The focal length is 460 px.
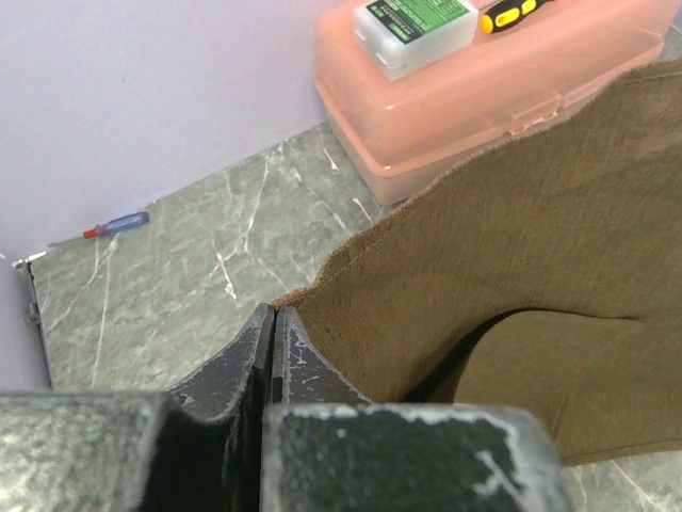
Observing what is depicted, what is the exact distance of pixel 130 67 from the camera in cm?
53.5

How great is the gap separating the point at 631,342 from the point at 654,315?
28mm

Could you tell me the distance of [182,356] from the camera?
1.995 ft

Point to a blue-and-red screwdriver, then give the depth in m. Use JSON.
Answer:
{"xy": [114, 225], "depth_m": 0.695}

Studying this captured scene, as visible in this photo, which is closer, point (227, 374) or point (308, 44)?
point (227, 374)

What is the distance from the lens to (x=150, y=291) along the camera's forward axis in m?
0.65

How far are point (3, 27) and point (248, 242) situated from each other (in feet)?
1.26

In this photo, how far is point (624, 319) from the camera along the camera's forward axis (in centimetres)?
35.5

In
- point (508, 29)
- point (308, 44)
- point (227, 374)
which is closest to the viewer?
point (227, 374)

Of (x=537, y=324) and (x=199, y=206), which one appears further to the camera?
(x=199, y=206)

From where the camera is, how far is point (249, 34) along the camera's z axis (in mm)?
576

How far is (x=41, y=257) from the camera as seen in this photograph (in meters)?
0.69

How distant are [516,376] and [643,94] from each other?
21.2 cm

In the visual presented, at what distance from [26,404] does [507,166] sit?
22.3 centimetres

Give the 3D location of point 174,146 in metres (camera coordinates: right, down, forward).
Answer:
(-0.248, -0.162, 0.662)

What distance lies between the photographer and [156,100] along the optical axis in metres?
0.59

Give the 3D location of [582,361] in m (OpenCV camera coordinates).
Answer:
(0.183, 0.080, 0.367)

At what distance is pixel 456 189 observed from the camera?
21.5cm
